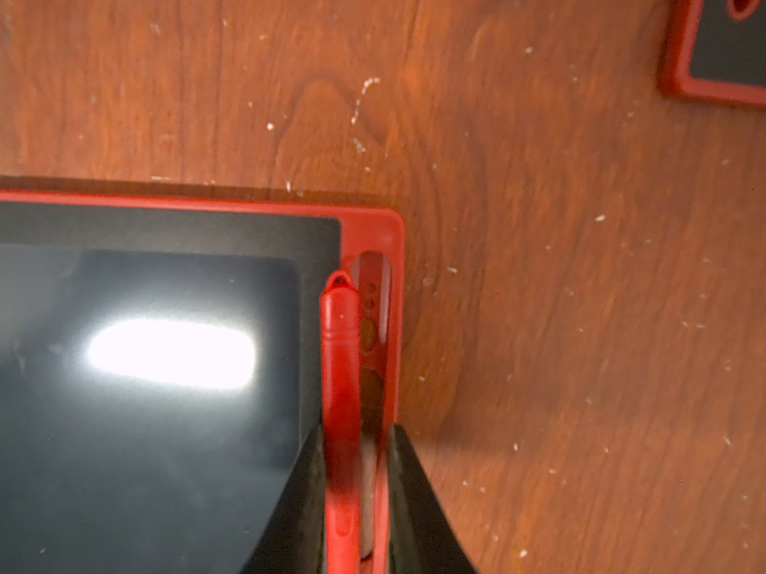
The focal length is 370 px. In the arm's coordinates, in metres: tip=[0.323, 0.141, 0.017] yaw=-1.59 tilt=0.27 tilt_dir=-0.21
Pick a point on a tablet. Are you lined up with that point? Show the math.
Tablet: at (87, 381)
Going straight down, the gripper lands at: (363, 441)
Gap right in the picture ≈ -0.071 m
Gap up in the picture ≈ 0.017 m
Picture right, in the arm's axes = (cos(yaw), sin(yaw)) = (cos(-1.59), sin(-1.59)) = (-0.019, -1.000)
Picture up, in the arm's axes = (-sin(yaw), cos(yaw)) = (1.000, -0.019)
Move = gap right · picture right + gap up · picture up = -0.071 · (-0.019, -1.000) + 0.017 · (1.000, -0.019) = (0.018, 0.071) m
Goal = tip + move = (0.323, 0.141) + (0.018, 0.071) = (0.341, 0.212) m
Length of the move = √(0.018² + 0.071²) = 0.073 m
Lined up (within 0.02 m)? 0.073 ≥ 0.02, so no
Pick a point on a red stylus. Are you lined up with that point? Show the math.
Red stylus: at (342, 394)
Going straight down, the gripper lands at: (363, 441)
Gap right in the picture ≈ -0.006 m
Gap up in the picture ≈ 0.018 m
Picture right, in the arm's axes = (cos(yaw), sin(yaw)) = (cos(-1.59), sin(-1.59)) = (-0.019, -1.000)
Picture up, in the arm's axes = (-sin(yaw), cos(yaw)) = (1.000, -0.019)
Move = gap right · picture right + gap up · picture up = -0.006 · (-0.019, -1.000) + 0.018 · (1.000, -0.019) = (0.018, 0.006) m
Goal = tip + move = (0.323, 0.141) + (0.018, 0.006) = (0.341, 0.147) m
Length of the move = √(0.018² + 0.006²) = 0.019 m
Lined up (within 0.02 m)? 0.019 < 0.02, so yes
